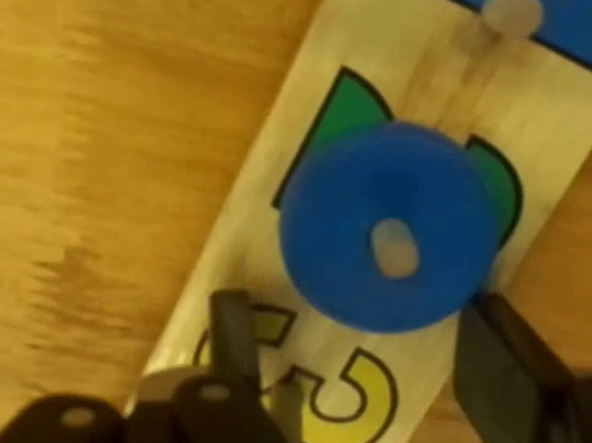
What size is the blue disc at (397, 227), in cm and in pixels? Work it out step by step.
Real size ≈ 3.7 cm
Edge pixels: (285, 265), (487, 197)
Size in the image = sqrt((487 - 285)^2 + (265 - 197)^2) = 213 px
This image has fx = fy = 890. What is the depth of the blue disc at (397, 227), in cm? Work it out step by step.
Depth = focal length * real size / size in the image = 890 * 3.7 / 213 = 15.5 cm
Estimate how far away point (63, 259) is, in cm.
18.5
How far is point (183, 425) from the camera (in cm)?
11.7
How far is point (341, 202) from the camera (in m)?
0.155
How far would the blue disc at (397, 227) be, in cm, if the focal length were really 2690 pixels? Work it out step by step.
Depth = focal length * real size / size in the image = 2690 * 3.7 / 213 = 46.7 cm
